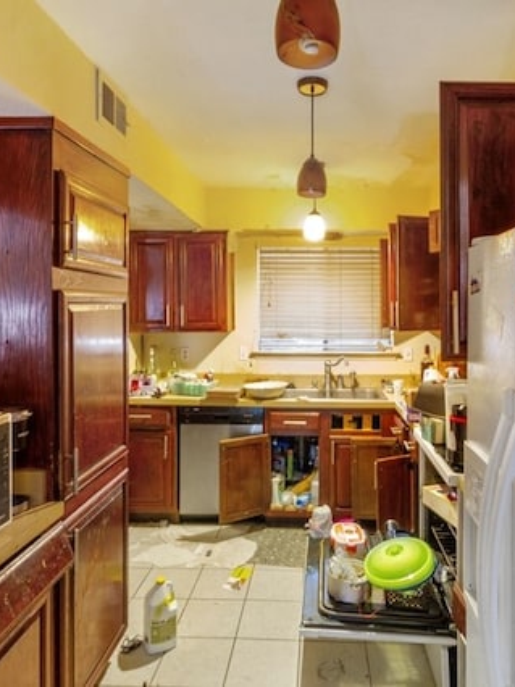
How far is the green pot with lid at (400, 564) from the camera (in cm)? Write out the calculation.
Edges: (363, 564), (437, 564)
Physical span ≈ 26.9 cm
Span in the image = 437 − 363 = 74 px
Focal length ≈ 540 px
Distance = focal length × physical span / span in the image = 540 × 26.9 / 74 = 196.3 cm
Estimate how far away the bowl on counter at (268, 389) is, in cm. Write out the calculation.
Edges: (242, 390), (287, 388)
Physical span ≈ 32.7 cm
Span in the image = √((287 − 242)² + (390 − 388)²) = 45 px
Distance = focal length × physical span / span in the image = 540 × 32.7 / 45 = 392.4 cm
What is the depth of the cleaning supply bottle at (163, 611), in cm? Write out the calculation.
Edges: (161, 576), (160, 654)
Physical span ≈ 34.4 cm
Span in the image = √((161 − 160)² + (654 − 576)²) = 78 px
Distance = focal length × physical span / span in the image = 540 × 34.4 / 78 = 238.2 cm
